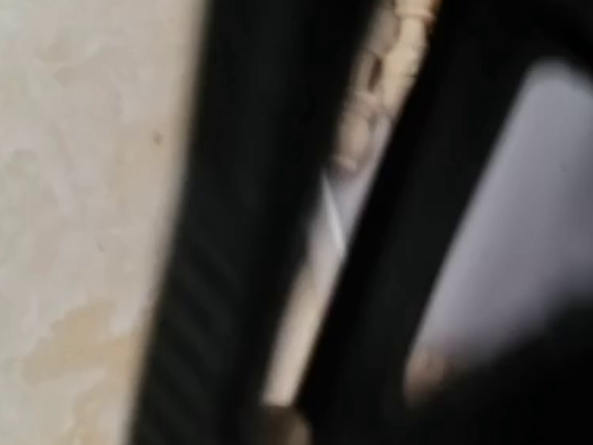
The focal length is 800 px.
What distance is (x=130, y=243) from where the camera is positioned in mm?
205

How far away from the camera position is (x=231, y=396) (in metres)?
0.062

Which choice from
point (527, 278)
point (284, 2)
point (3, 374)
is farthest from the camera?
point (527, 278)

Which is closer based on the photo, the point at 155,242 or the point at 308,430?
the point at 308,430

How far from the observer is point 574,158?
22.6cm

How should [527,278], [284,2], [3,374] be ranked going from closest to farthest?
[284,2]
[3,374]
[527,278]

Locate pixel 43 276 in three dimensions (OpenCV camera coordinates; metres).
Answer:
(-0.064, 0.014, 0.201)

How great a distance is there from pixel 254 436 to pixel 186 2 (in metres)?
0.164

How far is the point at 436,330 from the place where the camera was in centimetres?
21.8

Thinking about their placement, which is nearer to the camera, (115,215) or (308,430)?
(308,430)

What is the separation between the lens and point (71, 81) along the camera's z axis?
20.2cm

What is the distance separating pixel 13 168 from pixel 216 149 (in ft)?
0.514

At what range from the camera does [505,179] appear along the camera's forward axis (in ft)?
0.729

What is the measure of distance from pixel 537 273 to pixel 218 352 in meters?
0.179

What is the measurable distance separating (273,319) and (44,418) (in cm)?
15.7

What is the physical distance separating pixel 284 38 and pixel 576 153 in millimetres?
193

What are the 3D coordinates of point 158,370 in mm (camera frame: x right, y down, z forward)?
(-11, 12, 65)

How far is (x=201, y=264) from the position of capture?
6.1cm

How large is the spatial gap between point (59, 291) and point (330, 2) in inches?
6.44

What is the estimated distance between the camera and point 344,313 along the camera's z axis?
0.072 meters

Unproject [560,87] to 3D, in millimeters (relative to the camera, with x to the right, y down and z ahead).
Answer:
(77, -39, 226)

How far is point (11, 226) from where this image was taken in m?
0.199

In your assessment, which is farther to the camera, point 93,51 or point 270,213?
point 93,51
